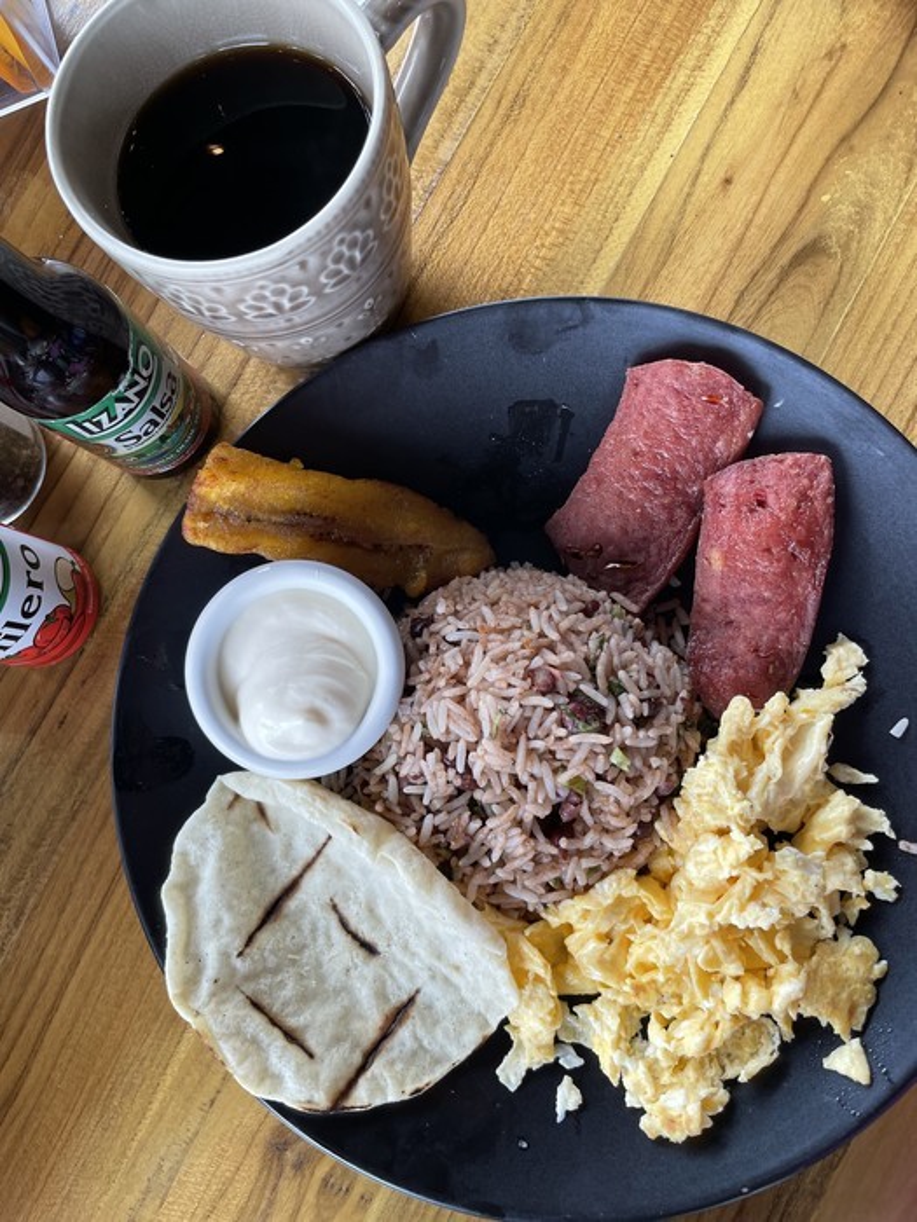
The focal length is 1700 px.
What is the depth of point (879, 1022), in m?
0.471
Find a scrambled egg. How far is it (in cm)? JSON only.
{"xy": [718, 924], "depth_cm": 46.8}
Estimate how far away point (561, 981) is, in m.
0.492
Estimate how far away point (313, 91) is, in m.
0.470
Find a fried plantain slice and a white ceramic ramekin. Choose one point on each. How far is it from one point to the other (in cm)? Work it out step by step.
Fried plantain slice: at (329, 522), depth ≈ 49.8 cm
White ceramic ramekin: at (229, 615), depth ≈ 48.1 cm
Difference across the image ≈ 3.8 cm
Depth difference = 49.8 − 48.1 = 1.7 cm
Straight-line distance = √(difference across the image² + depth difference²) = √(3.8² + 1.7²) = 4.2 cm
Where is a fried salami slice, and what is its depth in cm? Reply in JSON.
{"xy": [758, 576], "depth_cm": 48.8}
